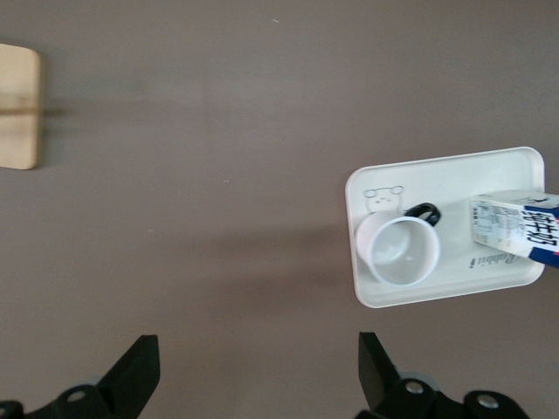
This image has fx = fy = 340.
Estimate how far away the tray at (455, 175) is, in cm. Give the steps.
Real span ≈ 22.1 cm
Edge pixels: (440, 158), (458, 295)
Span in pixels = √((458 − 440)² + (295 − 158)²) = 138 px
Depth = focal length × real span / span in pixels = 340 × 22.1 / 138 = 54.4 cm
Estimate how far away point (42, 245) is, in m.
0.490
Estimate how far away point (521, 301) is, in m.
0.552
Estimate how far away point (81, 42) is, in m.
0.456
